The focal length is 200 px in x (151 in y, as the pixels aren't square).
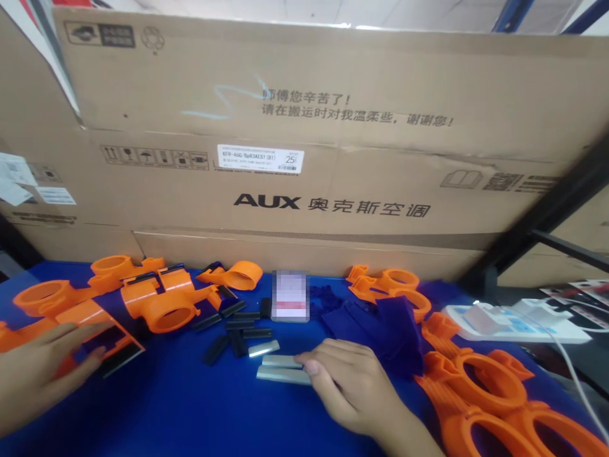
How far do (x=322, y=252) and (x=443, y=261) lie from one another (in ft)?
0.985

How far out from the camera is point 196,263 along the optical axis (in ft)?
1.653

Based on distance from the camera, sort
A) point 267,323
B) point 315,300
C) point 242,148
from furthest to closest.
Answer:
point 315,300 > point 267,323 > point 242,148

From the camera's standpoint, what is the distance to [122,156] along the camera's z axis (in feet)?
1.021

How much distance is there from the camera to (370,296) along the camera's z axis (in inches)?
19.45

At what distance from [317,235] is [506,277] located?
0.471 meters

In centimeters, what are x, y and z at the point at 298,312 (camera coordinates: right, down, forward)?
(-1.4, 22.1, 41.2)

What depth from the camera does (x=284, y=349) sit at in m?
0.360

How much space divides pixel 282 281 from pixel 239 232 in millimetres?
177

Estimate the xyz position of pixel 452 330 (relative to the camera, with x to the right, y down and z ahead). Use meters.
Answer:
(0.264, 0.243, 0.410)

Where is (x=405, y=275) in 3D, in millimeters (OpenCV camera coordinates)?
(243, 153, 534)

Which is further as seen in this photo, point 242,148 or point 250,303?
point 250,303

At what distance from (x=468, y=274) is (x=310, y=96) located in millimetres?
644

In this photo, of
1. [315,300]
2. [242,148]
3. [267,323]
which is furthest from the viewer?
[315,300]

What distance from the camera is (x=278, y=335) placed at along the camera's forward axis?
38.4cm

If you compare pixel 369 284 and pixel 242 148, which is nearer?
pixel 242 148

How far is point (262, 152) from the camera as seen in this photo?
0.329 meters

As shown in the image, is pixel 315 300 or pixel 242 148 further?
pixel 315 300

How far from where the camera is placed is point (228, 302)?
405 mm

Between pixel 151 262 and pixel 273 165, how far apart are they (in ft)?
1.460

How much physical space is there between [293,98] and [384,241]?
0.410 meters

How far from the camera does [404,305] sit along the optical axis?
401mm

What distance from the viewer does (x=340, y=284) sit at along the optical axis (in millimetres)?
517
